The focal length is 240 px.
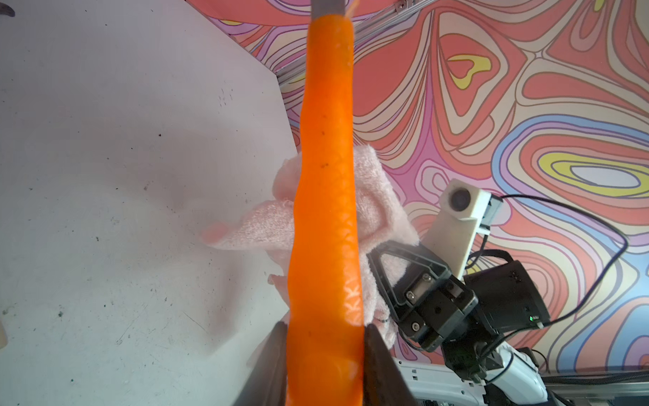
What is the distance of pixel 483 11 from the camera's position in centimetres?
63.2

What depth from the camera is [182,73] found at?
1.308 feet

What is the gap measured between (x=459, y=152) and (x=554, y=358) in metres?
0.548

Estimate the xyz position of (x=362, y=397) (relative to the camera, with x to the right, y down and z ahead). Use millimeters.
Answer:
(10, 49, 64)

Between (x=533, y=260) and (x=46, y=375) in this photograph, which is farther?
(x=533, y=260)

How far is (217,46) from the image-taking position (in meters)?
0.512

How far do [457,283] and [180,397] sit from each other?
320 mm

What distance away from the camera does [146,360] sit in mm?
248

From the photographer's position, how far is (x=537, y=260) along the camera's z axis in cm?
61.7

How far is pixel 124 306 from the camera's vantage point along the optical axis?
0.796 feet

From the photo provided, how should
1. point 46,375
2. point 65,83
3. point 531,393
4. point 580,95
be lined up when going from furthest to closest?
point 580,95
point 531,393
point 65,83
point 46,375

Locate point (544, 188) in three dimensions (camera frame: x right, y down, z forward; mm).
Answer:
(549, -34, 604)

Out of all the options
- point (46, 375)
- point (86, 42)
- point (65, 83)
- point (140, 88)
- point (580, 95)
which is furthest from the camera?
point (580, 95)

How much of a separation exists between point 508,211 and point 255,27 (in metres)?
0.799

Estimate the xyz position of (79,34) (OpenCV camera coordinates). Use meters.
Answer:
(-0.282, -0.182, 0.268)

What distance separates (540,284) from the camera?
618mm

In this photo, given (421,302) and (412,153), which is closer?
(421,302)

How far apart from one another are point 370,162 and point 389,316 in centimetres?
13.9

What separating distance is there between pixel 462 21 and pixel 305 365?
0.858m

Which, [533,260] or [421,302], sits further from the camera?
[533,260]

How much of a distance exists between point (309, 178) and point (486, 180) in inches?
28.17

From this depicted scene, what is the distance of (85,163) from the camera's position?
24.2 centimetres

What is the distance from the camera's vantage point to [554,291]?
609 millimetres
